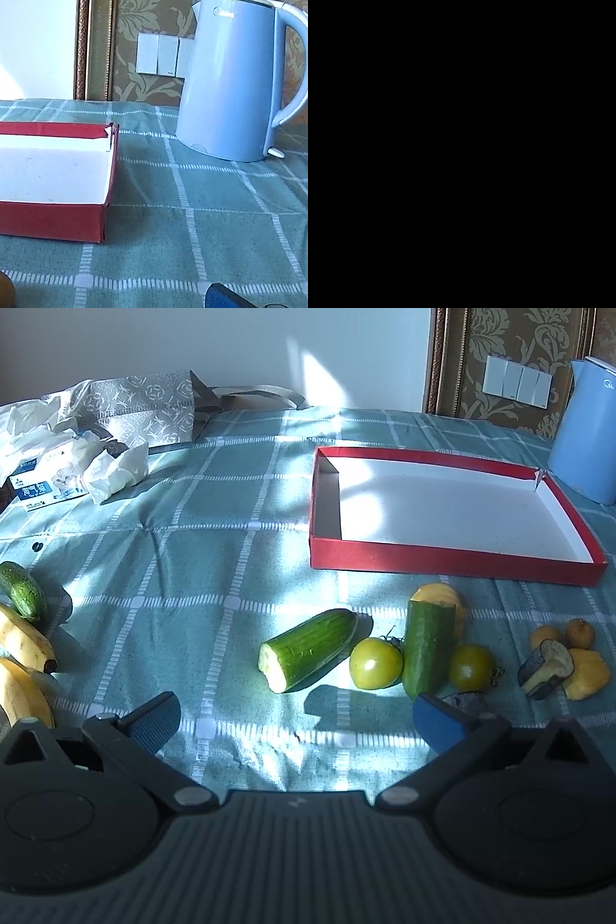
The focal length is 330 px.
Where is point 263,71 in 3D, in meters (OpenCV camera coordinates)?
(0.151, -0.115, 0.430)

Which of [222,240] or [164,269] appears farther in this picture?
[222,240]

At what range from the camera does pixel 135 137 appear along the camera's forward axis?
1.619 ft

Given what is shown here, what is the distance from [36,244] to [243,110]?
32.4 cm

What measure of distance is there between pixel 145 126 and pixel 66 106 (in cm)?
18.0

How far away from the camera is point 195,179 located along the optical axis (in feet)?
1.279

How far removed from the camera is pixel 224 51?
0.434m

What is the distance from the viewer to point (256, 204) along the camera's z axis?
13.89 inches

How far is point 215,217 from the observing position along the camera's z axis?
311mm

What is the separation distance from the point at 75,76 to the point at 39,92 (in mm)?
140

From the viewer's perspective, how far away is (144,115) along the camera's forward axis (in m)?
0.583

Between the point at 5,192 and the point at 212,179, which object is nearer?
the point at 5,192

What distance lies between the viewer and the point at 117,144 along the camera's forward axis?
0.350m

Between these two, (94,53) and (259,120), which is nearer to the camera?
(259,120)

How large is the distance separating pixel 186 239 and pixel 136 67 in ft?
1.688

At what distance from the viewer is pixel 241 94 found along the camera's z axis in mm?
440

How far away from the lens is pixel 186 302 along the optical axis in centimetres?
21.0

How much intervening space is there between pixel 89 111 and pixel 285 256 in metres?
0.430

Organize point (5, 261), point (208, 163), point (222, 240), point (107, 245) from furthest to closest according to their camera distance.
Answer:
point (208, 163) > point (222, 240) > point (107, 245) > point (5, 261)

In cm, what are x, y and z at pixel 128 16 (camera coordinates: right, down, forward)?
(-4.5, -29.6, 67.5)

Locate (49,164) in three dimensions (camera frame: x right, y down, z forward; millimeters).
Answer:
(-117, 11, 363)

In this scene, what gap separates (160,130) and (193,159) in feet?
0.338

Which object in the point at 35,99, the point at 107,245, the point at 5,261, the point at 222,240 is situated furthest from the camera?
the point at 35,99
